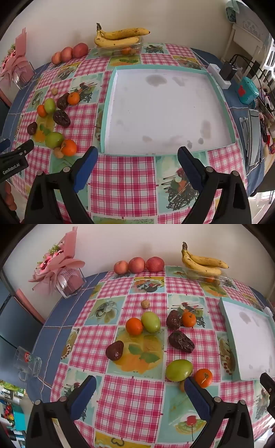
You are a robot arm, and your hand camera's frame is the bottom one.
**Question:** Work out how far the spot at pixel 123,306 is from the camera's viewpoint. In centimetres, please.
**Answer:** 29.5 cm

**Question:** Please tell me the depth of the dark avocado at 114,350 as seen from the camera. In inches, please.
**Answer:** 8.0 in

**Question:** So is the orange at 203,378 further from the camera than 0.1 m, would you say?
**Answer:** yep

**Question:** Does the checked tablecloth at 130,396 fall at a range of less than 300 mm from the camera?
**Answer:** yep

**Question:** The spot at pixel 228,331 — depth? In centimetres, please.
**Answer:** 18.6 cm

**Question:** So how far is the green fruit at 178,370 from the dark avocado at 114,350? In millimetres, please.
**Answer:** 124 mm

